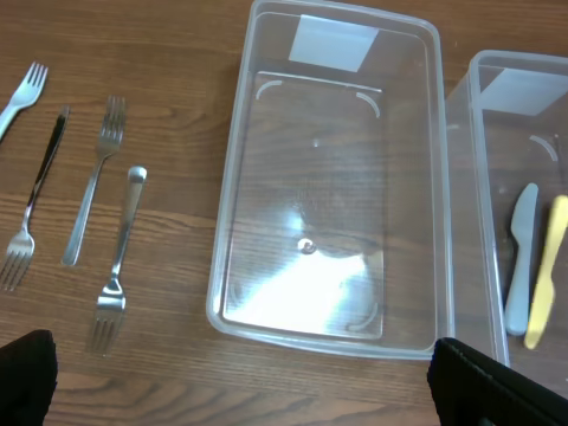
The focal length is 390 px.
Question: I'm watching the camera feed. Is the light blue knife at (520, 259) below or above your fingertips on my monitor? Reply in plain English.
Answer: In the image, the light blue knife at (520, 259) is above the fingertips.

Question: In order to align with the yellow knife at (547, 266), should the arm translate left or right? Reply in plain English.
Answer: For the yellow knife at (547, 266), it's right.

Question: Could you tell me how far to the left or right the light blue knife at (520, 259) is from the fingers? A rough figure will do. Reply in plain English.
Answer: 287mm right, approximately.

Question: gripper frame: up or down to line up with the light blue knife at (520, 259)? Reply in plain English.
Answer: Shift down.

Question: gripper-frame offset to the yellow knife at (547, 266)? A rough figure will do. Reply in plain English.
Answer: Move the gripper 316mm right, 152mm down and 264mm forward.

